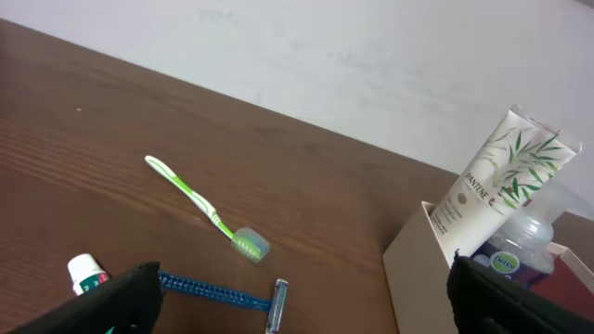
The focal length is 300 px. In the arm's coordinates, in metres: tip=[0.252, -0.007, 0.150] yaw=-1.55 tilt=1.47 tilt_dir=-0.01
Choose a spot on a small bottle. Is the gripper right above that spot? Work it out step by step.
Small bottle: pixel (87, 274)
Where the gripper would land: below the image
Gap right in the image ~ -0.108 m
Gap up in the image ~ 0.078 m
Image right, in the arm's axes = (cos(yaw), sin(yaw)) = (cos(-1.55), sin(-1.55)) = (0.021, -1.000)
Image up, in the arm's axes = (-sin(yaw), cos(yaw)) = (1.000, 0.021)
Move = gap right * image right + gap up * image up = -0.108 * (0.021, -1.000) + 0.078 * (1.000, 0.021) = (0.076, 0.110) m
Goal = tip + move = (0.252, -0.007) + (0.076, 0.110) = (0.328, 0.103) m
Length of the move = sqrt(0.076**2 + 0.110**2) = 0.134 m
Lined up (within 0.02 m)? 0.134 >= 0.02, so no
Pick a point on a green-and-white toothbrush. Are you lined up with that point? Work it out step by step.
Green-and-white toothbrush: pixel (248, 241)
Where the gripper would land: below the image
Gap right in the image ~ 0.001 m
Gap up in the image ~ 0.148 m
Image right, in the arm's axes = (cos(yaw), sin(yaw)) = (cos(-1.55), sin(-1.55)) = (0.021, -1.000)
Image up, in the arm's axes = (-sin(yaw), cos(yaw)) = (1.000, 0.021)
Move = gap right * image right + gap up * image up = 0.001 * (0.021, -1.000) + 0.148 * (1.000, 0.021) = (0.148, 0.002) m
Goal = tip + move = (0.252, -0.007) + (0.148, 0.002) = (0.400, -0.005) m
Length of the move = sqrt(0.148**2 + 0.002**2) = 0.148 m
Lined up (within 0.02 m)? 0.148 >= 0.02, so no
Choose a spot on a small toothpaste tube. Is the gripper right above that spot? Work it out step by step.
Small toothpaste tube: pixel (526, 151)
Where the gripper would land: below the image
Gap right in the image ~ 0.175 m
Gap up in the image ~ 0.138 m
Image right, in the arm's axes = (cos(yaw), sin(yaw)) = (cos(-1.55), sin(-1.55)) = (0.021, -1.000)
Image up, in the arm's axes = (-sin(yaw), cos(yaw)) = (1.000, 0.021)
Move = gap right * image right + gap up * image up = 0.175 * (0.021, -1.000) + 0.138 * (1.000, 0.021) = (0.142, -0.172) m
Goal = tip + move = (0.252, -0.007) + (0.142, -0.172) = (0.394, -0.179) m
Length of the move = sqrt(0.142**2 + (-0.172)**2) = 0.223 m
Lined up (within 0.02 m)? 0.223 >= 0.02, so no
